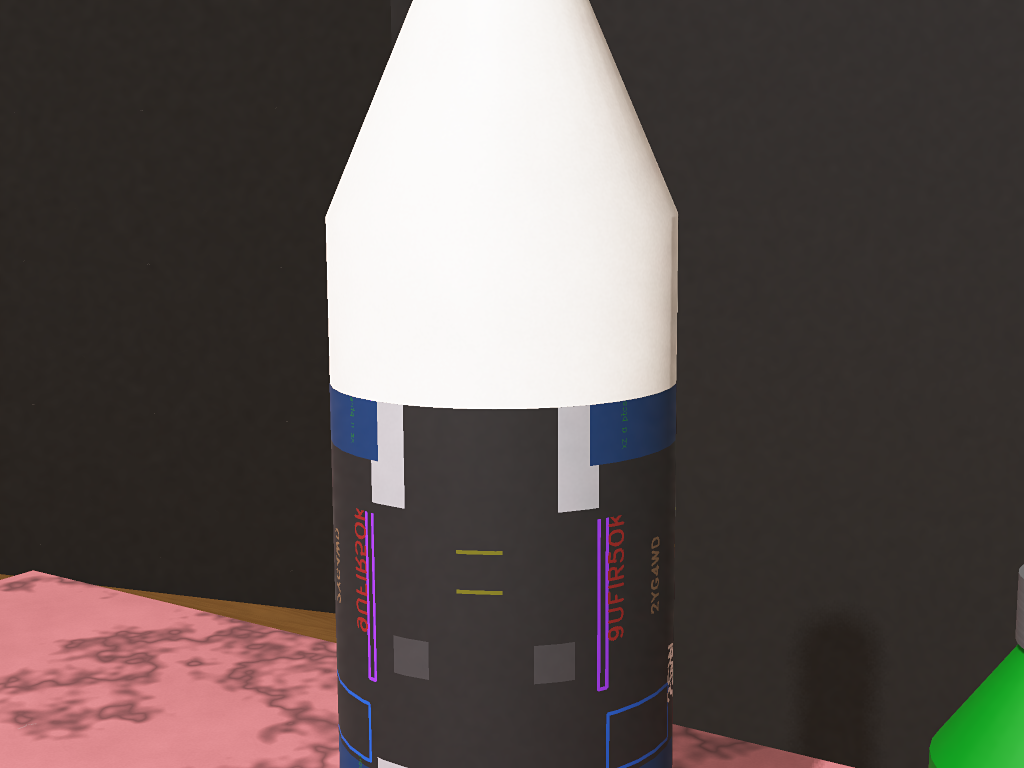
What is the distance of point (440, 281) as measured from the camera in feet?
0.929

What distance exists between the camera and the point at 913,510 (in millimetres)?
765

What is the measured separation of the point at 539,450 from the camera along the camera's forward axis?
0.942 ft

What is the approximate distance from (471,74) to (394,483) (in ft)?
0.271

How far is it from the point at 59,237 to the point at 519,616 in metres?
3.132

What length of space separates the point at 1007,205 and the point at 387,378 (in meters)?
0.510

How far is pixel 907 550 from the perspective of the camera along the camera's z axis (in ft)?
2.526

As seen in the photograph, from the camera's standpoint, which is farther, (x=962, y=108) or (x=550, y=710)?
(x=962, y=108)

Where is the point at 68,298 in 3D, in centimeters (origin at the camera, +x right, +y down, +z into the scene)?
(-98.6, -19.0, 325.2)

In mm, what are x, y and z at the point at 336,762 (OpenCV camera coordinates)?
(-58, 125, 483)

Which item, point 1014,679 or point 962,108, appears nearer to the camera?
point 1014,679

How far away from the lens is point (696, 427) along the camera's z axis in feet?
2.725

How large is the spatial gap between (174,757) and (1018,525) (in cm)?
44.6

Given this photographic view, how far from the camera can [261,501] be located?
10.354 ft

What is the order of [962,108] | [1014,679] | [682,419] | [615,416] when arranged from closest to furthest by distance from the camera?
[1014,679], [615,416], [962,108], [682,419]

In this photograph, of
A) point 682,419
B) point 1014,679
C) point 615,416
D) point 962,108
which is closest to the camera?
point 1014,679

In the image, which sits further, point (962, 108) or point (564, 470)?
point (962, 108)

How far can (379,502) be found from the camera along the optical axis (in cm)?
29.8

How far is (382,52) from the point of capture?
2.898 meters

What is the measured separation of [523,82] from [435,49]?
0.065 feet

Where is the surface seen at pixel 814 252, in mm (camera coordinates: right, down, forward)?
(161, -70, 776)

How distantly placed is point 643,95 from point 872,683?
0.347 m

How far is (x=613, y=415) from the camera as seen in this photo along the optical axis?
29.3 cm
